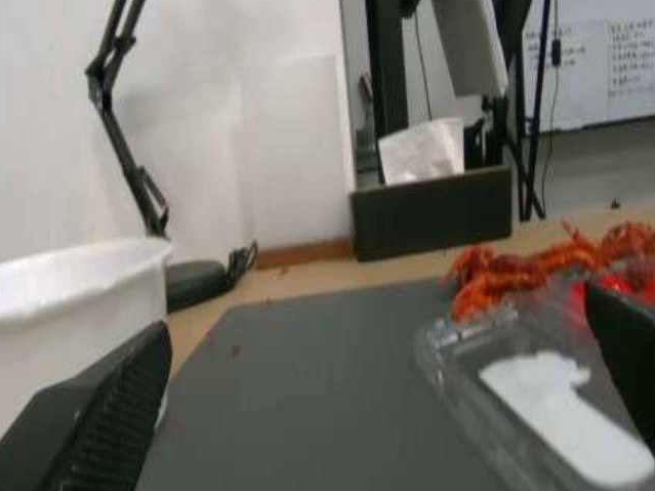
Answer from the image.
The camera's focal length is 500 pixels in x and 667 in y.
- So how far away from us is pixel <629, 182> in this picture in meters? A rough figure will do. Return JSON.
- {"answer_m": 2.72}
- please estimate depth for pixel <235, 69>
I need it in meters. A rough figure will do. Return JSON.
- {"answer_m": 0.80}
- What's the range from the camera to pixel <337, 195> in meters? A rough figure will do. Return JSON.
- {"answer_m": 0.79}
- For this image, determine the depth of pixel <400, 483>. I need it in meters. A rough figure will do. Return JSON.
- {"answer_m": 0.26}
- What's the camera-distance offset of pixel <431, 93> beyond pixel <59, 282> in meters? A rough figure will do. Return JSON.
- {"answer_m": 2.21}
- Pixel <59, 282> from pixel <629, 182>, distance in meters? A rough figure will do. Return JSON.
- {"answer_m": 2.99}
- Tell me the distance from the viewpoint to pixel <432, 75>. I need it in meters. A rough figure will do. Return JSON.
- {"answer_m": 2.63}
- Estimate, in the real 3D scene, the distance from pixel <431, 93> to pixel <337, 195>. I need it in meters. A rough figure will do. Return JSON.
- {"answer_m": 2.01}
